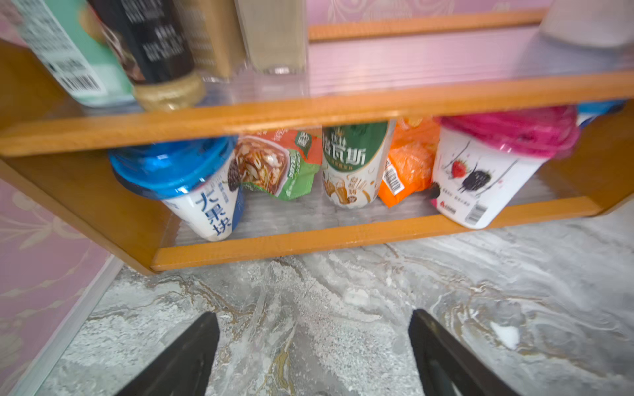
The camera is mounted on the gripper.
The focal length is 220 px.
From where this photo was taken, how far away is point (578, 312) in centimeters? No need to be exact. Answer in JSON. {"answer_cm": 20}
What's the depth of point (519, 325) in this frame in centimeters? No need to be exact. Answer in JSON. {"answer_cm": 20}
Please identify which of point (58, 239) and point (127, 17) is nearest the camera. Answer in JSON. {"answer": "point (127, 17)"}
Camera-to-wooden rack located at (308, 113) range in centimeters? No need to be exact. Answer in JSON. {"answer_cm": 12}
